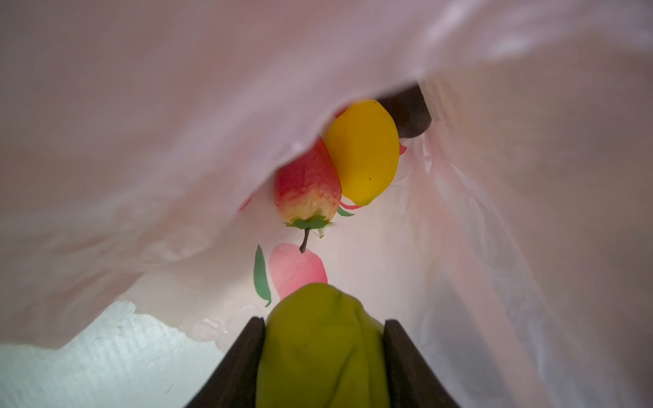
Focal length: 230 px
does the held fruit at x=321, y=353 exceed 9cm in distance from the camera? No
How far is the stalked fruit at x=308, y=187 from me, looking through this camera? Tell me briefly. 16.4cm, roughly.
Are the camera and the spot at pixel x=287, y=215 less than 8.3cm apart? No
